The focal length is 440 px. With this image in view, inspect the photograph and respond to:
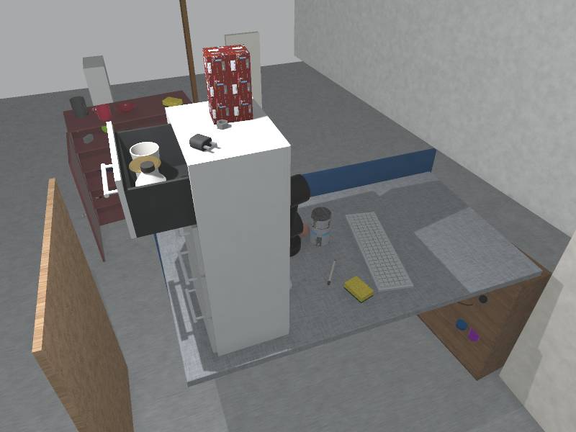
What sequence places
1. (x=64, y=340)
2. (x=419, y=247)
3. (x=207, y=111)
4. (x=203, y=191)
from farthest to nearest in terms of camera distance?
(x=419, y=247) > (x=64, y=340) > (x=207, y=111) > (x=203, y=191)

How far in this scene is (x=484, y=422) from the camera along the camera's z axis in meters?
2.07

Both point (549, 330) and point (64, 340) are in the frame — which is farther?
point (549, 330)

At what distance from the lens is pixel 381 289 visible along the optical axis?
155.8 centimetres

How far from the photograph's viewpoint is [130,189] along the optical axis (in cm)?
93.5

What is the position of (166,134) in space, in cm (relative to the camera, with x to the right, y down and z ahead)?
(-32.3, -21.7, 118.0)

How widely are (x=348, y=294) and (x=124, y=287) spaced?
1.69 meters

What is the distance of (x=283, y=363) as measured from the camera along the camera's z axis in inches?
90.98

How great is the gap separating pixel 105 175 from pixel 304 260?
0.85 metres

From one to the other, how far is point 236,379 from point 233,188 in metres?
1.52

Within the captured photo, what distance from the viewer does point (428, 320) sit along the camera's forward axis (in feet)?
8.26

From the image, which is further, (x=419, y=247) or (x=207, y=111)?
(x=419, y=247)

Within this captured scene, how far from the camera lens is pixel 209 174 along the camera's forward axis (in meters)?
0.97

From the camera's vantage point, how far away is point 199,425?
2.05 m

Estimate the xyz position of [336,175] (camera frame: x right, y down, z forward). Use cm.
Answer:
(21.8, -18.3, 199.0)

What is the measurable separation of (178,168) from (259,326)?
526mm

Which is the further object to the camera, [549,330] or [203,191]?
[549,330]

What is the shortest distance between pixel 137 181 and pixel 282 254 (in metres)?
0.42

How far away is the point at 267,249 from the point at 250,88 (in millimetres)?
407

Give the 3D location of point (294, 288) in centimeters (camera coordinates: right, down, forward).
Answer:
(2.2, 25.7, 157.7)

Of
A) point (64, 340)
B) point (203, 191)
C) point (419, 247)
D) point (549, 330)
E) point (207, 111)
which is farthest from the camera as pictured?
point (549, 330)

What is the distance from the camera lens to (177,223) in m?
1.03

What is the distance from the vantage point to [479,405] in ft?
7.00
